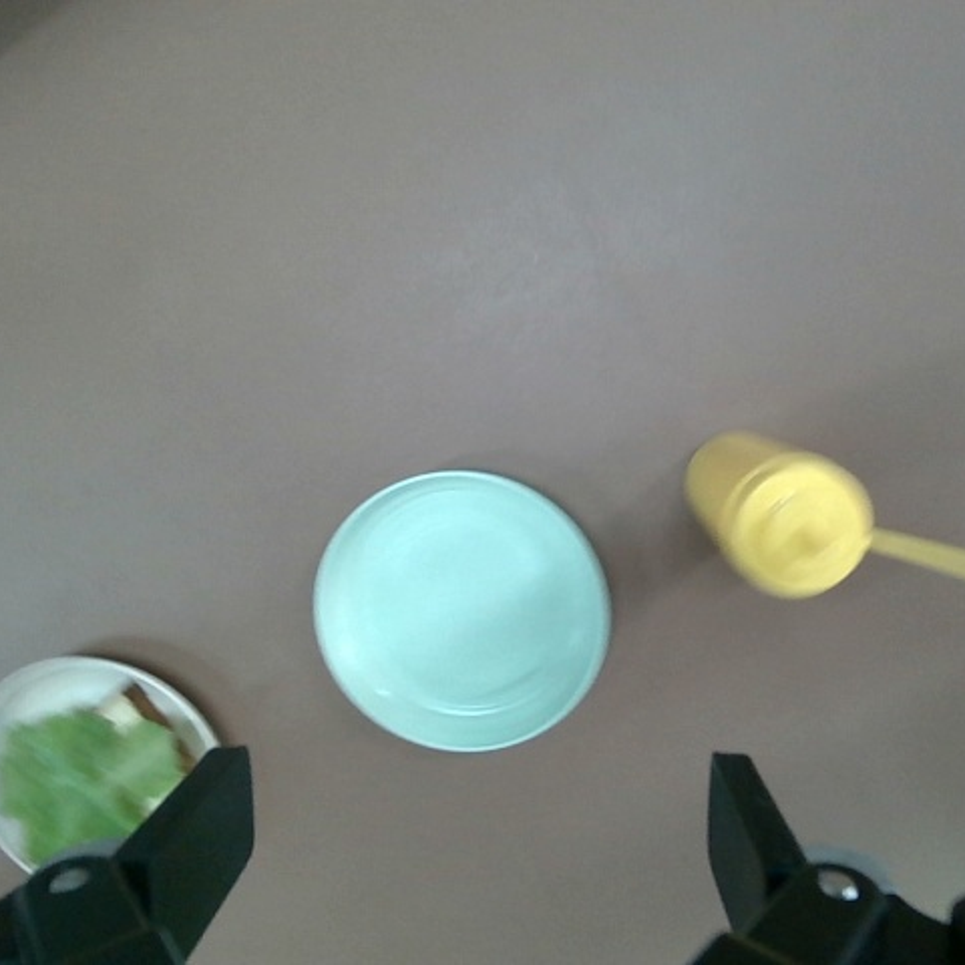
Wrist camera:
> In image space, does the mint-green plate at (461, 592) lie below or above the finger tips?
above
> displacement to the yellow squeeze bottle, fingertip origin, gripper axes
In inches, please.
4.9 in right, 1.0 in up, 7.5 in forward
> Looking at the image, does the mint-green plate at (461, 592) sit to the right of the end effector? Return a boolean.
false
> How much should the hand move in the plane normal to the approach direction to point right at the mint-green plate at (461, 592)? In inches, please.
1.6 in left, 2.3 in down
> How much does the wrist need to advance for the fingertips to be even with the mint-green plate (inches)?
14.8 in
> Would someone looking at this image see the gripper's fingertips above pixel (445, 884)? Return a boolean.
true
